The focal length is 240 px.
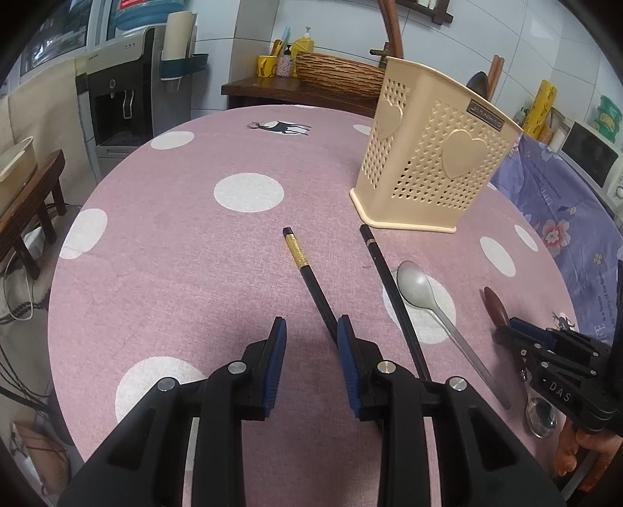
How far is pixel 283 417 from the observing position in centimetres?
10.8

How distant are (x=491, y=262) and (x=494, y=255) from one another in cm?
2.3

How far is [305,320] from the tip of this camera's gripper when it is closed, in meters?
0.019

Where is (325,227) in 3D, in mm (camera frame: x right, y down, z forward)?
(12, -30, 208)

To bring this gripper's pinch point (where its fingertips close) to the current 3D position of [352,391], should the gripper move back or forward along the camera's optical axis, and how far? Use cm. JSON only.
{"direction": "back", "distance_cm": 5.8}

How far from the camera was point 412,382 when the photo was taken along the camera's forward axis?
0.066 metres

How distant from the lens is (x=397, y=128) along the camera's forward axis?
15.5 cm

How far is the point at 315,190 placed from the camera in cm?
24.4

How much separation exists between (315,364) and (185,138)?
1.130ft

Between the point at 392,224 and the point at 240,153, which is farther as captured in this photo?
the point at 240,153

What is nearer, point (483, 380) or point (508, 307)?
point (483, 380)

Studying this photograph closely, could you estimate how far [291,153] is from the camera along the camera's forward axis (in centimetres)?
29.3

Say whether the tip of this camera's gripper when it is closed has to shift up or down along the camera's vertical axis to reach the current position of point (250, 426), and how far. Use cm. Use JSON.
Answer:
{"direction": "down", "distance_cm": 5.2}

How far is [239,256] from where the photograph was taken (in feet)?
0.560

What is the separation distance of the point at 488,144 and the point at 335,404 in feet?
0.790

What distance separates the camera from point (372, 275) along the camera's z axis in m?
0.184

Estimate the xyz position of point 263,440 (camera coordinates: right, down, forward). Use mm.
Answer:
(-25, 93, 97)

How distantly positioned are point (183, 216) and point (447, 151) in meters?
0.232

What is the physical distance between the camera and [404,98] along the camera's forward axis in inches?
5.43

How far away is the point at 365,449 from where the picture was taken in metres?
0.101

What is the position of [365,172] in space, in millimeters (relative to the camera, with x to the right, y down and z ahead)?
(52, -88, 219)

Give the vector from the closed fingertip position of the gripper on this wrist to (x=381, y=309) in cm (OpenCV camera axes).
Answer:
(5.0, -0.1, 3.4)

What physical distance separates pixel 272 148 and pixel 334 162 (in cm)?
8.7

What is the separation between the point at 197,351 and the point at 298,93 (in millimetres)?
755

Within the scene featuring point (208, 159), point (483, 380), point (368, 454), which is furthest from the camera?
point (208, 159)

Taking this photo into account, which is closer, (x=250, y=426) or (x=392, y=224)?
(x=250, y=426)

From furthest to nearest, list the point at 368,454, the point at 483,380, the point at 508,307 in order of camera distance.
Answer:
the point at 508,307 > the point at 483,380 > the point at 368,454
